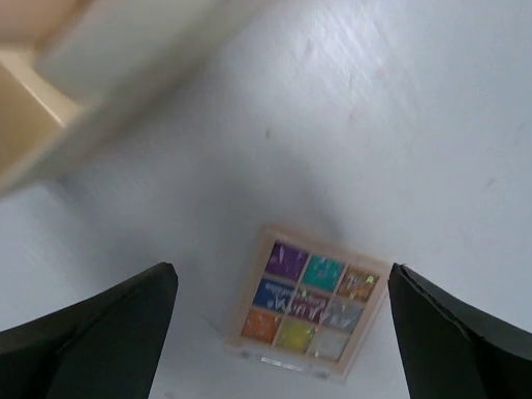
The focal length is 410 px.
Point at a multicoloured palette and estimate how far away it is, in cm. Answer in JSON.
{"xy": [313, 297], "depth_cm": 20.6}
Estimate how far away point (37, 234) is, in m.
0.190
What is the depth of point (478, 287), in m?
0.216
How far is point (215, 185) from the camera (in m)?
0.188
